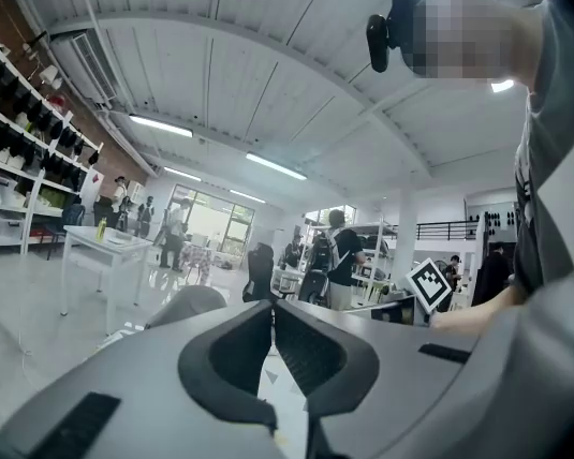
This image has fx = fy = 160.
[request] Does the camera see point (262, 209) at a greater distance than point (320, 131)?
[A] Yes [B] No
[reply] A
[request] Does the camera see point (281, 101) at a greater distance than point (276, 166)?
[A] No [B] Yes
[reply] A
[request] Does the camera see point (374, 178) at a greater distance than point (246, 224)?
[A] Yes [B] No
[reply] B
